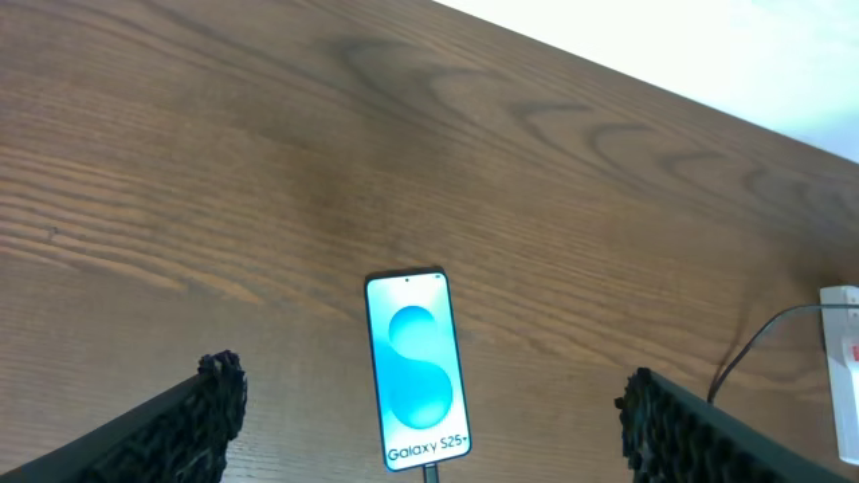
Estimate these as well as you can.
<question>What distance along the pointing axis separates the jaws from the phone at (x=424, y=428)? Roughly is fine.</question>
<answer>18 centimetres</answer>
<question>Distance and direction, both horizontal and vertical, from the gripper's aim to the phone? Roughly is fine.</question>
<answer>1 centimetre to the left; 22 centimetres down</answer>
